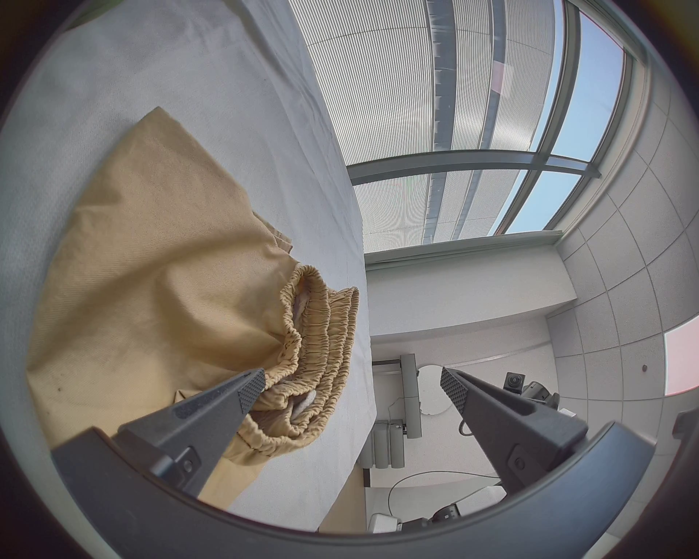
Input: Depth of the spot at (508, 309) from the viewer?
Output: 1.66 m
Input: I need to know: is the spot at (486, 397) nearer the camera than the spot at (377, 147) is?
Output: yes
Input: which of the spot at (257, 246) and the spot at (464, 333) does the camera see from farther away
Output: the spot at (464, 333)
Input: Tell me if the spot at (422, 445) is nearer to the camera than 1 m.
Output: no
